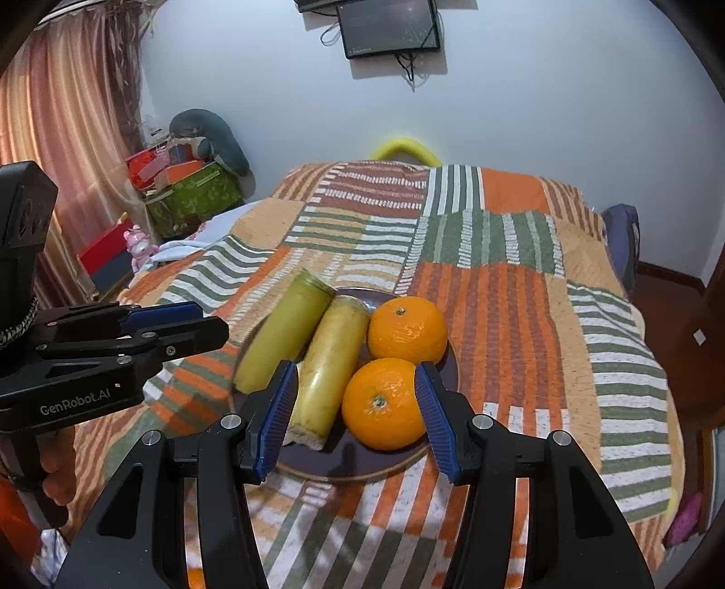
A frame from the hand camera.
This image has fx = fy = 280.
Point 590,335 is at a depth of 21cm.
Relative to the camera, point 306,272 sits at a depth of 22cm.
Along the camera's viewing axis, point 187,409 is 22cm out.
